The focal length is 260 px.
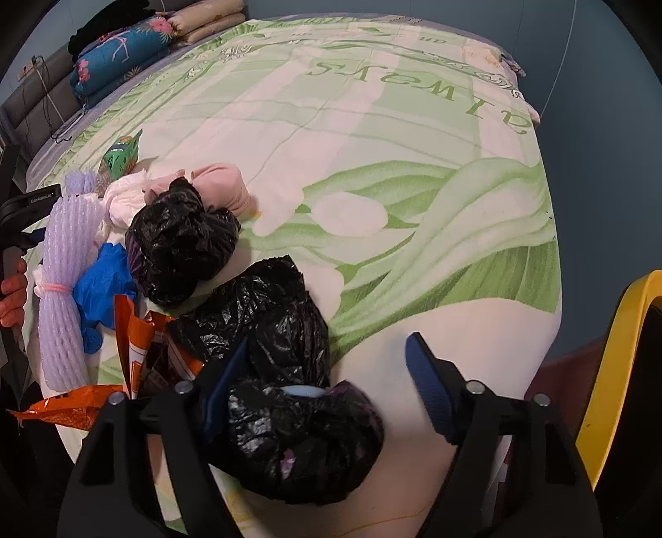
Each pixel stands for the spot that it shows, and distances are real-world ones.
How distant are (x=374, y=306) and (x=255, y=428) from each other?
88 mm

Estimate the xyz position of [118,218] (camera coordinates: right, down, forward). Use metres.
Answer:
(-0.180, -0.043, 0.156)

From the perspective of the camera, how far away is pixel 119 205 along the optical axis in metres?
0.155

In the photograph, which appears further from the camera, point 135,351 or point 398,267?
point 398,267

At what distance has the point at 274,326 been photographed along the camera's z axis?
0.339 ft

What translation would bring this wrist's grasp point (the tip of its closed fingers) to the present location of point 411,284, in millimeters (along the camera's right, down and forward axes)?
(44, -28, 9)

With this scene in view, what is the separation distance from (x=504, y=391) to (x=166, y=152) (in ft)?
1.263

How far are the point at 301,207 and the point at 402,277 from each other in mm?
83

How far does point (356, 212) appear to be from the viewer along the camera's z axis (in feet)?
0.545

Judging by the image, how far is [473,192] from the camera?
0.170 meters

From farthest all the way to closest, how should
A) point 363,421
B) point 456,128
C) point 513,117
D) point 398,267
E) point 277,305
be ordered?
point 513,117 > point 456,128 > point 398,267 > point 277,305 > point 363,421

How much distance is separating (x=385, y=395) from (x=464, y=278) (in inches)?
3.26

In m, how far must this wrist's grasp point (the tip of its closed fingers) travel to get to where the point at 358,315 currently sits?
0.018

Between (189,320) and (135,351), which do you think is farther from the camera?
(189,320)

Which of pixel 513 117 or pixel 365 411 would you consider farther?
pixel 513 117

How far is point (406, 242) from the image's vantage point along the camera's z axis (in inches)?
5.97

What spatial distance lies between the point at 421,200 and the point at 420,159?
0.048m

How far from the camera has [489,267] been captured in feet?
0.468

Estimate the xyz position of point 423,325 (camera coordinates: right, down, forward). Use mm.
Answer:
(50, 30, 127)

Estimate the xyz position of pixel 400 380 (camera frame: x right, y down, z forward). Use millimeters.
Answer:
(35, 55, 115)

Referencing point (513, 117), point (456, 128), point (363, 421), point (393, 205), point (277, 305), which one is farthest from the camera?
point (513, 117)

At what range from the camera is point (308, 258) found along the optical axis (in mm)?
150

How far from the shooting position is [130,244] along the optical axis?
11.6 cm

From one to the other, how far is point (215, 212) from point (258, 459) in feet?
0.432

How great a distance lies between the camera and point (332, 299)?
137mm

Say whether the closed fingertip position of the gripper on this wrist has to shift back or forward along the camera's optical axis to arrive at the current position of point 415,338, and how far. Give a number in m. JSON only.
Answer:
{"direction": "back", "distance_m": 0.024}

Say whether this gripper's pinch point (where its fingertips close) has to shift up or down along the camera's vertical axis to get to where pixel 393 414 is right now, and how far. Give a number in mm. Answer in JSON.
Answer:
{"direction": "down", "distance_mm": 34}
